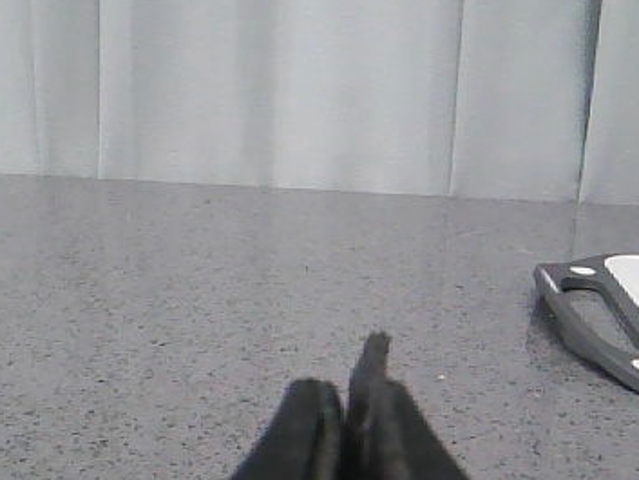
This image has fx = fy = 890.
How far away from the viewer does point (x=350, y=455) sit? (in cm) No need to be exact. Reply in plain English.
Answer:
The range from the camera to point (x=350, y=455) is 12 cm.
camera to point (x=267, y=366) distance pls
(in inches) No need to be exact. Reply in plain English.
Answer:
Point (x=267, y=366) has a depth from the camera of 17 in.
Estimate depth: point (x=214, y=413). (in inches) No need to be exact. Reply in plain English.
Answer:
The camera is separated from point (x=214, y=413) by 15 in.
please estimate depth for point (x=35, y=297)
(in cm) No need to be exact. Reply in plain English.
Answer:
Point (x=35, y=297) has a depth from the camera of 51 cm.
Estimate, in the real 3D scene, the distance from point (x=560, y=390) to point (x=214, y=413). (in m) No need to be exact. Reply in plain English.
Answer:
Point (x=560, y=390) and point (x=214, y=413) are 0.16 m apart.
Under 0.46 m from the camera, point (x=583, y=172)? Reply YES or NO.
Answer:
NO.
